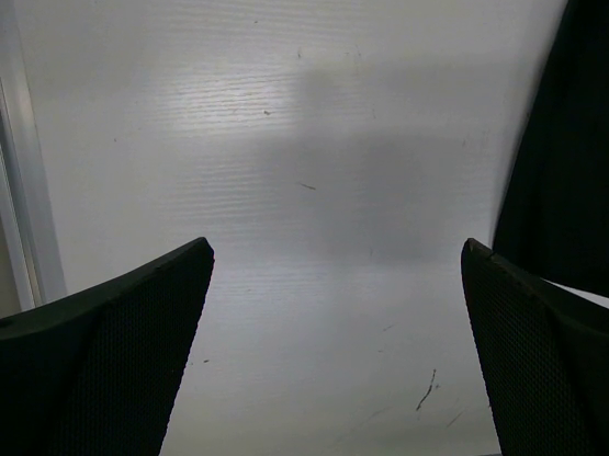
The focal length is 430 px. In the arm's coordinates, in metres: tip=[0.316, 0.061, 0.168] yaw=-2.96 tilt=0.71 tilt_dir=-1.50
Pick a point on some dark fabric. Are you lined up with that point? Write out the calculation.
Dark fabric: pixel (600, 217)
Spot straight below the gripper: (322, 181)
Error right in the image ≈ 0.207 m
Error up in the image ≈ -0.028 m
Image right, in the arm's axes = (cos(yaw), sin(yaw)) = (cos(-2.96), sin(-2.96)) = (-0.984, -0.181)
Image up, in the arm's axes = (-sin(yaw), cos(yaw)) = (0.181, -0.984)
Move = error right · image right + error up · image up = 0.207 · (-0.984, -0.181) + (-0.028) · (0.181, -0.984) = (-0.209, -0.010) m
Target = tip + move = (0.316, 0.061) + (-0.209, -0.010) = (0.107, 0.051) m
Length of the move = √((-0.209)² + (-0.010)²) = 0.209 m
Lined up (within 0.02 m)? 0.209 ≥ 0.02, so no
